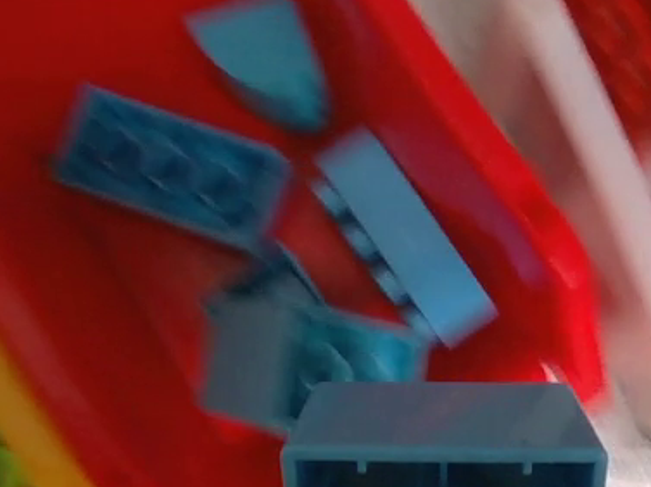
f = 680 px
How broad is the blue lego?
Probably around 3.1 cm.
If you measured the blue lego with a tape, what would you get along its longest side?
Estimated 6.6 cm.
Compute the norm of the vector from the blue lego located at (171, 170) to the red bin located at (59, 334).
About 7.3 cm apart.
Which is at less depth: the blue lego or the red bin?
The red bin, it seems.
